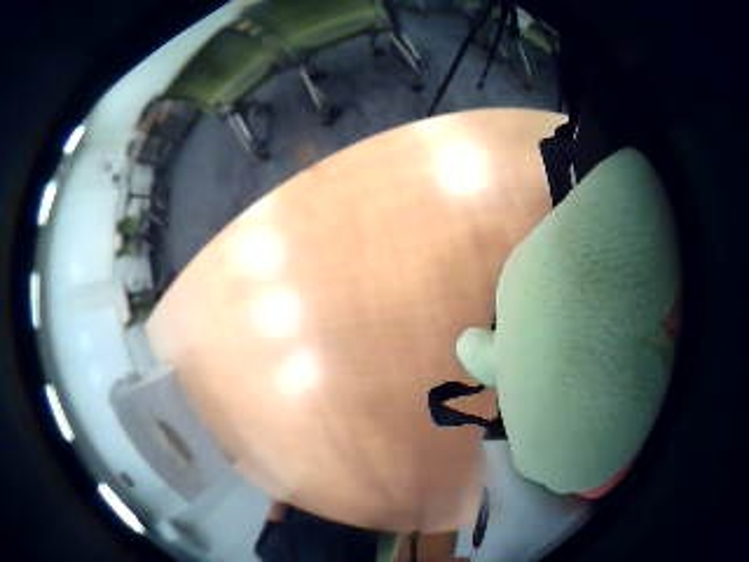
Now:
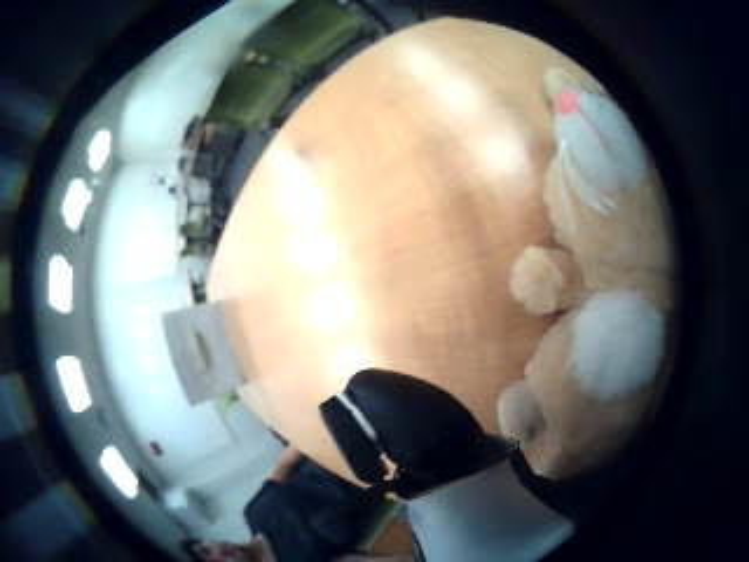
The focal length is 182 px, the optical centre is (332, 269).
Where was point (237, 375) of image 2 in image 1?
[220, 454]
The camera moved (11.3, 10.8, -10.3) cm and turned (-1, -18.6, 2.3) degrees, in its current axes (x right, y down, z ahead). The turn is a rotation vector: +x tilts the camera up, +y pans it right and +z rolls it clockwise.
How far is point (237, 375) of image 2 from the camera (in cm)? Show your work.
In image 1: (220, 454)
Lens distortion: too large to triangulate
Depth by eye ≈ 37.5 cm
